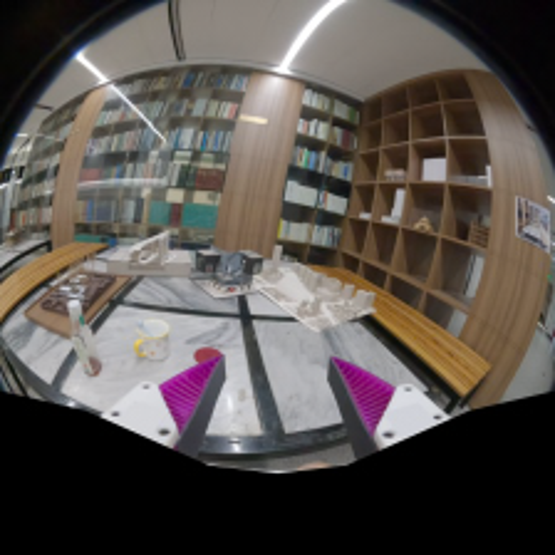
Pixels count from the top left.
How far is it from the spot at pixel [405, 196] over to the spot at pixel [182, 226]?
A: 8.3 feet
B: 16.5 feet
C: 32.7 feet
A
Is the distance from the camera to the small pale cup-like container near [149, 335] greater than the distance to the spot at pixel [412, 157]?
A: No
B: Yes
A
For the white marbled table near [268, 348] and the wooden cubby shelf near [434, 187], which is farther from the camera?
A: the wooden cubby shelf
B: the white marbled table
A
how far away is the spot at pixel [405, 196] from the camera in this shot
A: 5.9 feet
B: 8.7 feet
A
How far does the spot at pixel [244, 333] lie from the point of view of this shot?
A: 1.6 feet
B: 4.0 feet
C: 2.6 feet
C
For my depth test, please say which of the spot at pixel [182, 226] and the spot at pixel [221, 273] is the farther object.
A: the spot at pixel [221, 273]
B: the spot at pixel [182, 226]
B
